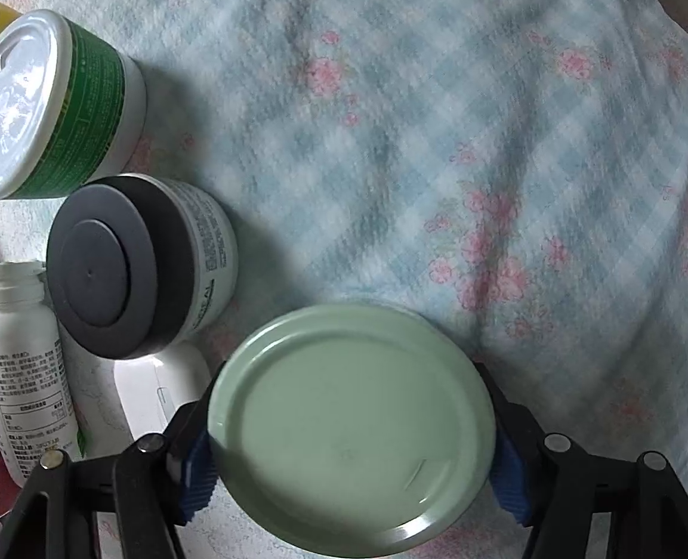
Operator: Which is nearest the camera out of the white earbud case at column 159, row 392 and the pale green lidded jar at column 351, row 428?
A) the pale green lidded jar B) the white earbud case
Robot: A
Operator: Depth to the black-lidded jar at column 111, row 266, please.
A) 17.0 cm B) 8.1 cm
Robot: B
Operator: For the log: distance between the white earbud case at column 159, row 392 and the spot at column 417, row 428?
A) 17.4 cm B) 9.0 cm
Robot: B
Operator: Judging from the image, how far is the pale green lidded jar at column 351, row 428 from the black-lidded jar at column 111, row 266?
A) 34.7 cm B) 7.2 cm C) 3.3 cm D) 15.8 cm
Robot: B
